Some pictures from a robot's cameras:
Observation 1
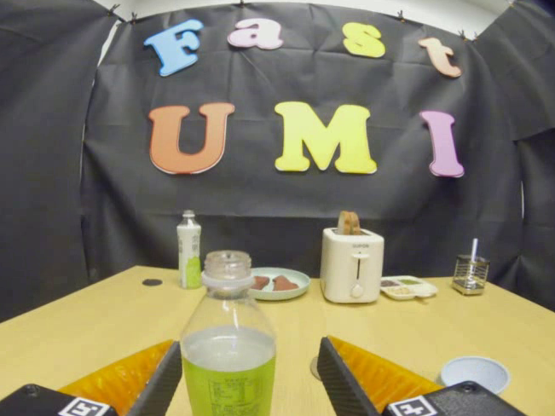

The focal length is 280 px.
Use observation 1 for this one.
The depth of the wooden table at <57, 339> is 26.8 cm.
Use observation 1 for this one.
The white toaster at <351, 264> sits 55.6 cm from the camera.
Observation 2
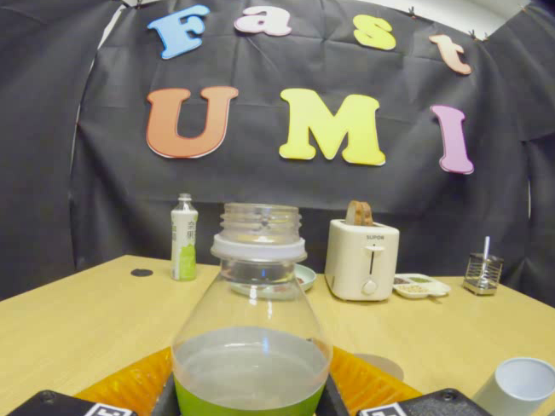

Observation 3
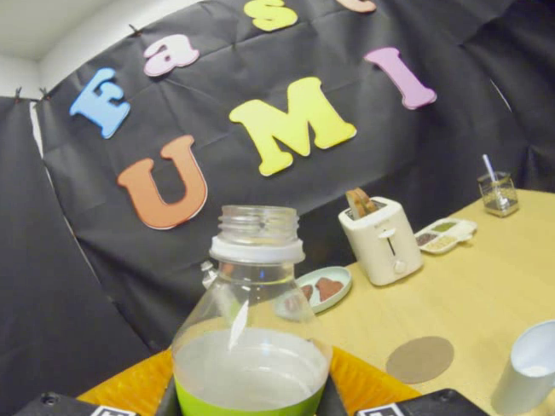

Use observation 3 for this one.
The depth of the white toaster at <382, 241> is 52.4 cm.
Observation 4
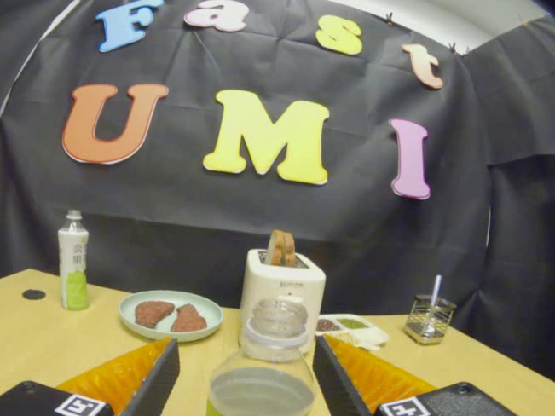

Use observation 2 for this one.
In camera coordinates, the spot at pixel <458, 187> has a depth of 82.7 cm.
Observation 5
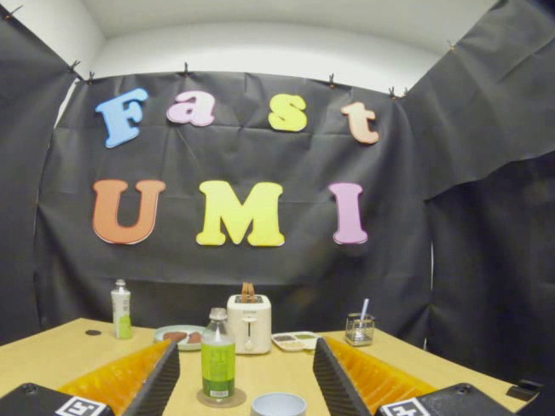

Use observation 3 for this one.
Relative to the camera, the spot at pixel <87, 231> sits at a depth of 83.8 cm.
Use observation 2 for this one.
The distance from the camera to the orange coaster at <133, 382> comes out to 8.1 cm.
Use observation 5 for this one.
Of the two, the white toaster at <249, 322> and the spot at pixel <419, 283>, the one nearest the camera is the white toaster at <249, 322>.
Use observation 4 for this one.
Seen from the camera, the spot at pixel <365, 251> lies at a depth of 76.2 cm.
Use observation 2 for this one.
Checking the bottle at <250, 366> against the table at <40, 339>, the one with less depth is the bottle.
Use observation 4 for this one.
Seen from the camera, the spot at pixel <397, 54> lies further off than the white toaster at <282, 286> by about 49.7 cm.
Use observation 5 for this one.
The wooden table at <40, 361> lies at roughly 33.5 cm from the camera.
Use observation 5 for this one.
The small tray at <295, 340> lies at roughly 73.7 cm from the camera.
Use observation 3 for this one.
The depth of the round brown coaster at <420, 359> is 28.4 cm.
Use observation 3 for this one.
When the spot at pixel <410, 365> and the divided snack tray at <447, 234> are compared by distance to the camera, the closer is the spot at pixel <410, 365>.
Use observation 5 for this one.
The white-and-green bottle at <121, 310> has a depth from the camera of 68.8 cm.
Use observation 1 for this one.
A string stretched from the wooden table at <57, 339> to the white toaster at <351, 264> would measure 57.9 cm.
